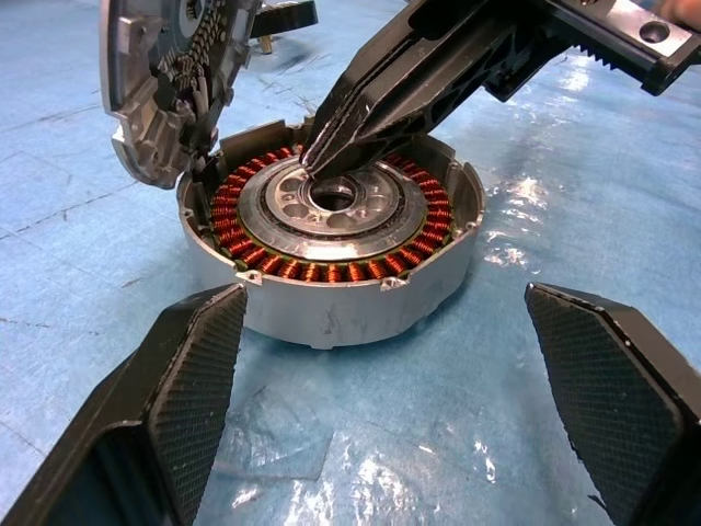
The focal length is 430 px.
the housing at (330, 258) depth = 11.6 cm.
pixel (504, 379) depth value = 11.9 cm.
pixel (417, 157) camera distance = 15.5 cm.
camera-to-pixel (587, 207) distance = 18.4 cm.
pixel (555, 146) observed depth = 22.4 cm.
